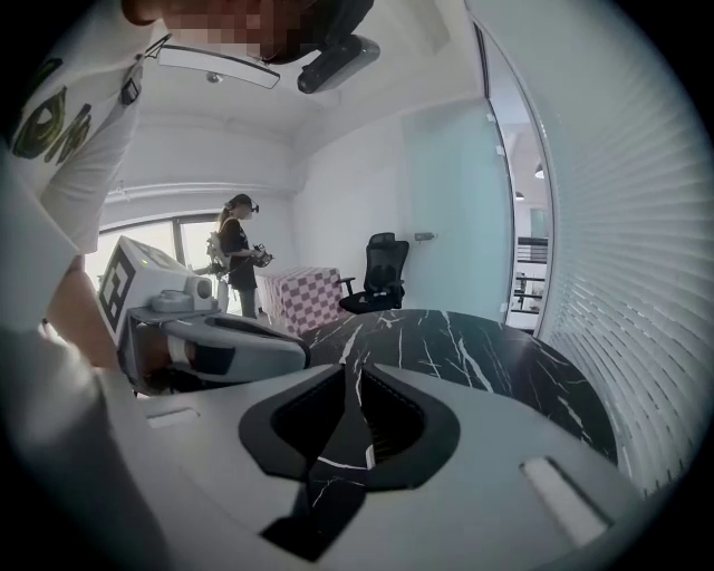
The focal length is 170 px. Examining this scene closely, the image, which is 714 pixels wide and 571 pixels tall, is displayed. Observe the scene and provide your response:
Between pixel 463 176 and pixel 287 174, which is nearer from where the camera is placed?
pixel 463 176

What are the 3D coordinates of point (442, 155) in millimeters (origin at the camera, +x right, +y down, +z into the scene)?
(778, -1164, 1239)

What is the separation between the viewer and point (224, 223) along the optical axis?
1.182 m

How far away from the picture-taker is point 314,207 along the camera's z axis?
2411 mm

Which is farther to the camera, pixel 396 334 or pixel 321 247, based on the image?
pixel 321 247

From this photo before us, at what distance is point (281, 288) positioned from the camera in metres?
1.241

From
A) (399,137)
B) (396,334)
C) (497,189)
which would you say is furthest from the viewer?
(399,137)

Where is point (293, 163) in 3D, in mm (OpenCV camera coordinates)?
(-1117, -2074, 2487)

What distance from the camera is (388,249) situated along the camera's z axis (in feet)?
5.607

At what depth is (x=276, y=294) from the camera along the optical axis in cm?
135.5

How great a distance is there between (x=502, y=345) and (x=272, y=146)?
11.678ft

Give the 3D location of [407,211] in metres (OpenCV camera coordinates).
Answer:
(0.504, -0.712, 1.589)

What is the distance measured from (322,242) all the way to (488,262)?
2090 mm

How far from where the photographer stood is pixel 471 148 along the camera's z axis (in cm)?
107.7

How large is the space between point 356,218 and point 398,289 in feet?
3.508

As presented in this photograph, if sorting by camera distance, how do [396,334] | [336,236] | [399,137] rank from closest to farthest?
[396,334] < [399,137] < [336,236]

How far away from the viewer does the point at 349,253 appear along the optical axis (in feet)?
7.169

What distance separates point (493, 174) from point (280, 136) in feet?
10.547

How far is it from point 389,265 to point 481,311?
39.84 inches

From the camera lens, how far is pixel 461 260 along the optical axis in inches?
55.04

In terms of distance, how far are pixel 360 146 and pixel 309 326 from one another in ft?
6.855

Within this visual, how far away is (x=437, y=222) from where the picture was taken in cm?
144.1

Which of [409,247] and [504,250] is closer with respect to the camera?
[504,250]
